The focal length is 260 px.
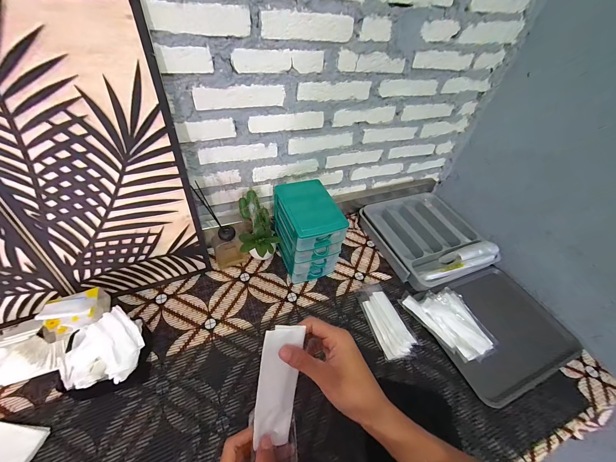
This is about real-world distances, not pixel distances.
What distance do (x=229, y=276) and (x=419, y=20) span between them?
778mm

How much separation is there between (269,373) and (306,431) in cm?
30.4

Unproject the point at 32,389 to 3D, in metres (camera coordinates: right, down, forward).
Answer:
(-0.546, 0.315, 0.519)

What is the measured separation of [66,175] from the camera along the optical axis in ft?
1.569

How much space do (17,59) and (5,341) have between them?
0.500 meters

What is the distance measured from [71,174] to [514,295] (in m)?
1.144

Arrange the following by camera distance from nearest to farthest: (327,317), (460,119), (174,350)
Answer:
(174,350) < (327,317) < (460,119)

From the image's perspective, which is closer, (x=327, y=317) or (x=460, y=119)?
(x=327, y=317)

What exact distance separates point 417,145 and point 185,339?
88.8 centimetres

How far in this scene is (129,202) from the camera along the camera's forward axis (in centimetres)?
55.2

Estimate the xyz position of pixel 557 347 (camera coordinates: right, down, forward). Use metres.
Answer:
(0.693, 0.324, 0.726)

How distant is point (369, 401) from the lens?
0.266 metres

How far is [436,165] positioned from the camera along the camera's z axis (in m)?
1.001

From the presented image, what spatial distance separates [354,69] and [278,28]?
0.656ft

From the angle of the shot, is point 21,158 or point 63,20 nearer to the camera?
point 63,20

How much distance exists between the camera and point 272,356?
29.2cm

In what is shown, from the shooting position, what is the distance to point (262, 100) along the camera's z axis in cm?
57.0

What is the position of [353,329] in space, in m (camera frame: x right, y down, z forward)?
(0.117, 0.252, 0.666)

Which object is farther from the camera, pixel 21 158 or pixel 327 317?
pixel 327 317

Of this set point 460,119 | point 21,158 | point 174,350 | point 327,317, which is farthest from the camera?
point 460,119

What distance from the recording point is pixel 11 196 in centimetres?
46.2

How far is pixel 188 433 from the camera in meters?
0.489

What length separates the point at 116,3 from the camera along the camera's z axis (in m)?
0.380
